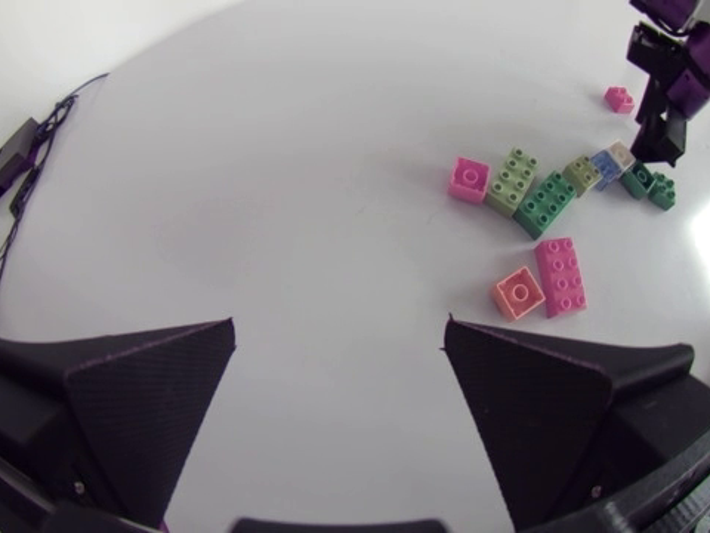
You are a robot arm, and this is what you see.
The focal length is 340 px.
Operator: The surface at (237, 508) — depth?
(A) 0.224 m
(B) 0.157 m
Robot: A
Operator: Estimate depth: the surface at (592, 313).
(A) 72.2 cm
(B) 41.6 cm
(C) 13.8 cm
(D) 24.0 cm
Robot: D
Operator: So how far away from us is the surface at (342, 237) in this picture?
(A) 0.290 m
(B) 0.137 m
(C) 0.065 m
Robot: A
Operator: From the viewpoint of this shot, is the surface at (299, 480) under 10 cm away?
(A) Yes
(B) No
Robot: B
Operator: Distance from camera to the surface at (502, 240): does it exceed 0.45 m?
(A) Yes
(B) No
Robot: B
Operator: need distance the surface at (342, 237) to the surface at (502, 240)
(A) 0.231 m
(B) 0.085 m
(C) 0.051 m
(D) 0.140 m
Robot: D
